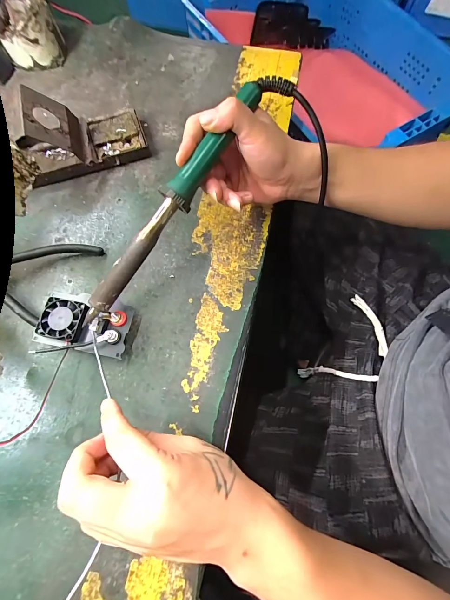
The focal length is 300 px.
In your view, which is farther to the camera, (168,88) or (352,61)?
(352,61)

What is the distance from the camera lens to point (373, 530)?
0.336 meters

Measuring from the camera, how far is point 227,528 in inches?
7.82

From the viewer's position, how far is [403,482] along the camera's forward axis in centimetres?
34.3

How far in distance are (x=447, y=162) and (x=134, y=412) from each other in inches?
16.02

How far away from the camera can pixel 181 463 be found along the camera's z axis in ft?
0.640

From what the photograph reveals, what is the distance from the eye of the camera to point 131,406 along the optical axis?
29.9 cm

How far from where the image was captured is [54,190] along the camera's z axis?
38.3cm

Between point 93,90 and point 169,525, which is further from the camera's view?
point 93,90

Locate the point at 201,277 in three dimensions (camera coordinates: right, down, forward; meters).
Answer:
(-0.026, -0.025, 0.343)

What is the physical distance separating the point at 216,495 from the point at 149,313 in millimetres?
191

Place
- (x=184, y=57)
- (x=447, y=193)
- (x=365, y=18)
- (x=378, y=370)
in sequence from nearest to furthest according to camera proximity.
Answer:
(x=447, y=193) < (x=378, y=370) < (x=184, y=57) < (x=365, y=18)

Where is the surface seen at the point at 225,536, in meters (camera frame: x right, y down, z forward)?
(0.000, 0.155, 0.198)

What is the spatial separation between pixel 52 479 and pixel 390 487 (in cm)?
35.2

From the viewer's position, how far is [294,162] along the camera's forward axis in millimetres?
288

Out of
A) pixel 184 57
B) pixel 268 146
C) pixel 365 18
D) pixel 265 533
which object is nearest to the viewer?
pixel 265 533

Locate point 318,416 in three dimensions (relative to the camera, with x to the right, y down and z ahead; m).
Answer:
(0.130, 0.162, 0.419)

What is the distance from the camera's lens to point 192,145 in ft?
0.893

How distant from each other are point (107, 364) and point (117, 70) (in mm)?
425

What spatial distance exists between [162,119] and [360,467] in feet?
1.704

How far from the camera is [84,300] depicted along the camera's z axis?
0.309 meters

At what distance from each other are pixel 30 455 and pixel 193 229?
0.936 feet

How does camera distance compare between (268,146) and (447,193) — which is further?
(447,193)
